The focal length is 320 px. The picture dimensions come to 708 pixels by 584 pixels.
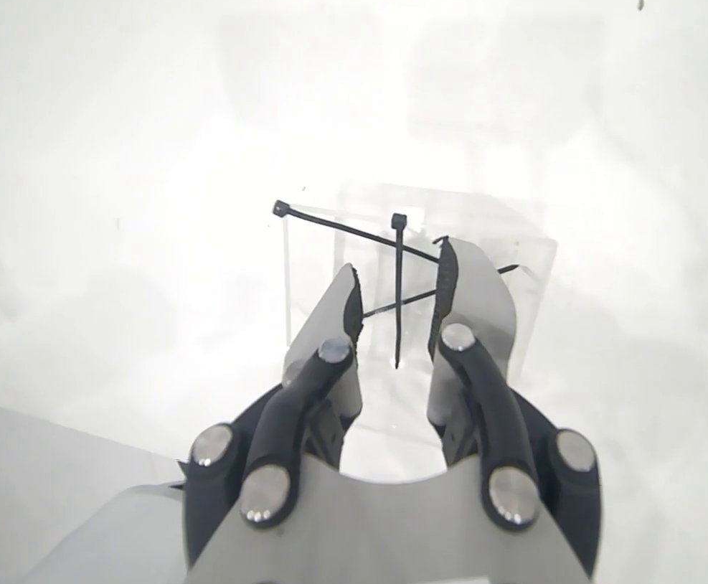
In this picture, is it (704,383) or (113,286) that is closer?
(704,383)

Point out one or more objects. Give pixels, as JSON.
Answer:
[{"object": "clear holder", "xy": [535, 269]}]

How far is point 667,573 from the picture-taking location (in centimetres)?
15.6

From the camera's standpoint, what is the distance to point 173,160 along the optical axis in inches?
7.04

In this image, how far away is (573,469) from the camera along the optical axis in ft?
0.205

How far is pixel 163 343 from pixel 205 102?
0.512 feet

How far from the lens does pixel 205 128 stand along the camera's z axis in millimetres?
164

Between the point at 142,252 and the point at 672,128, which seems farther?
the point at 142,252

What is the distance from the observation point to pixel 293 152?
152 millimetres

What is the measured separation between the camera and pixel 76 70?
0.176 metres

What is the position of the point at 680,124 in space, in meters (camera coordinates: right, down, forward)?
(0.110, -0.057, 0.085)

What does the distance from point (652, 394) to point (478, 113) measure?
0.140 metres

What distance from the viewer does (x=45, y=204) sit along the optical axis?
22.4 cm

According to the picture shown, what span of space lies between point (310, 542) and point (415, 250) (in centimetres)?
9.8

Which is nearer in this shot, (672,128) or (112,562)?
(672,128)

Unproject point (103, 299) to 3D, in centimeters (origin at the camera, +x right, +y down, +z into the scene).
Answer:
(-15.6, 0.2, 24.4)

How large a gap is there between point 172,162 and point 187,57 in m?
0.050

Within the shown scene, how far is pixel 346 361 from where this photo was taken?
0.263ft
